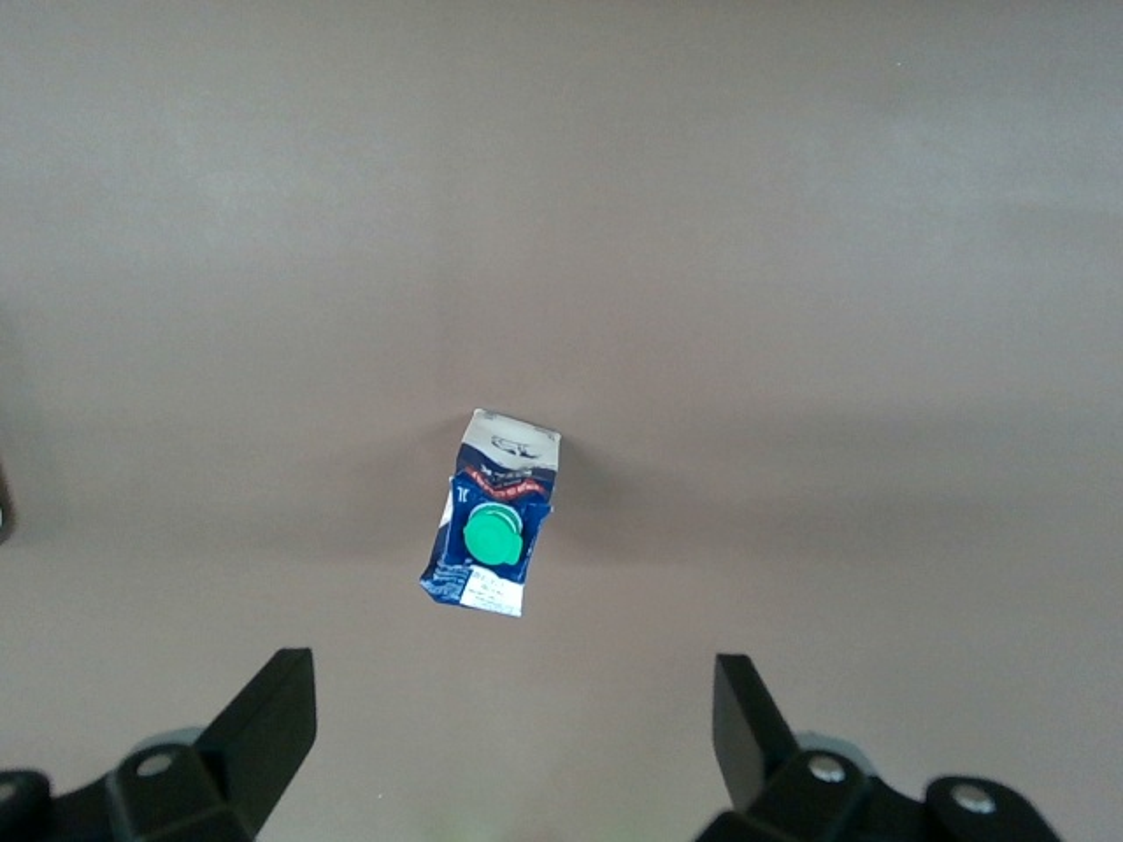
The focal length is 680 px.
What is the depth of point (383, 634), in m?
0.614
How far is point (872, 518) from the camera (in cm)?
59.2
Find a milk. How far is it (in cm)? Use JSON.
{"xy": [492, 513], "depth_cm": 38.6}
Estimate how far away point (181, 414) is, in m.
0.567
